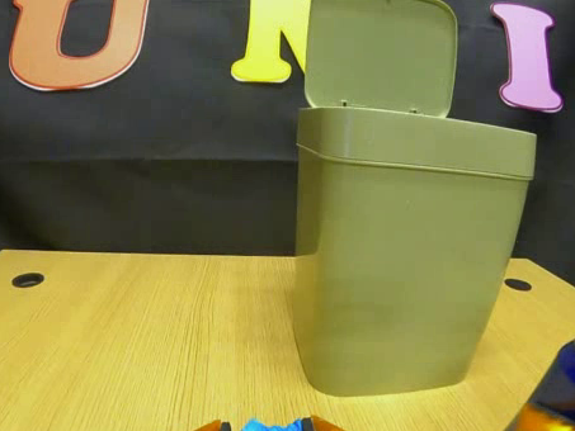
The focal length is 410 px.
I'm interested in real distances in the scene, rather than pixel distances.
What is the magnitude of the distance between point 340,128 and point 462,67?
643mm

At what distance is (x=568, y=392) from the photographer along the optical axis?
0.487 feet

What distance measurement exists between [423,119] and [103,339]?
16.44 inches

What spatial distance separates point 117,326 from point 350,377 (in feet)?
0.944

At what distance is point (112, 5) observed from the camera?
0.670m

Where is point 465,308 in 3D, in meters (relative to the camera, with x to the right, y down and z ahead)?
(0.163, 0.092, 0.336)

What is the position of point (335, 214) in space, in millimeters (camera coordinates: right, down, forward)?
(37, -1, 311)

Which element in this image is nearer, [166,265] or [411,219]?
[411,219]

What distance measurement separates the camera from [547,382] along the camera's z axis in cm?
17.0

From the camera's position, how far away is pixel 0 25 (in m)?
0.600

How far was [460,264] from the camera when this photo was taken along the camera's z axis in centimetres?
32.1

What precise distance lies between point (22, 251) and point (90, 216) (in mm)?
169

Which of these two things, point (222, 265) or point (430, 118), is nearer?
point (430, 118)

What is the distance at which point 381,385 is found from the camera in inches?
13.66

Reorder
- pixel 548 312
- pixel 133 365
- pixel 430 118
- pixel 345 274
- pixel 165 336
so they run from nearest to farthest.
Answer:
pixel 430 118
pixel 345 274
pixel 133 365
pixel 165 336
pixel 548 312

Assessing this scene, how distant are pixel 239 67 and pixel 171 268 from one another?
45.5 cm

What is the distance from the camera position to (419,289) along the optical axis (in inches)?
12.76

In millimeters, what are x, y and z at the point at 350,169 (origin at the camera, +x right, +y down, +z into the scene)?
(47, -39, 297)

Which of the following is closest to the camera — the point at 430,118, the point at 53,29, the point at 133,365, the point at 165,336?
the point at 430,118

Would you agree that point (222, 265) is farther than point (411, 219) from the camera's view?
Yes

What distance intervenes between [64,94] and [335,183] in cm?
64.1

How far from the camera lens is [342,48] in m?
0.451

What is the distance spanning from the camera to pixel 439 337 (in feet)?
1.120
